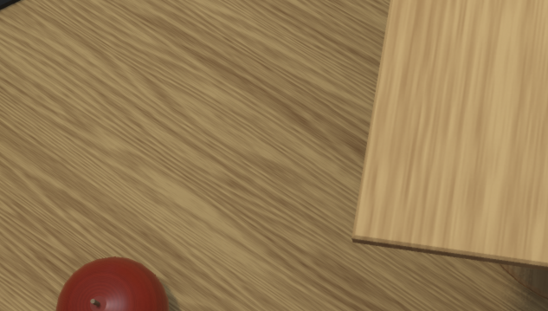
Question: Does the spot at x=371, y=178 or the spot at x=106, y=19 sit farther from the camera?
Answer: The spot at x=106, y=19.

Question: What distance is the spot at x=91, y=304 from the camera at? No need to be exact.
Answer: 59 cm.

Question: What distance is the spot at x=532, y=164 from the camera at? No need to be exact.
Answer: 34 cm.

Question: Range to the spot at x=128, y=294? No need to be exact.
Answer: 59 cm.

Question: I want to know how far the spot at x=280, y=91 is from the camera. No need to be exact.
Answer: 67 cm.

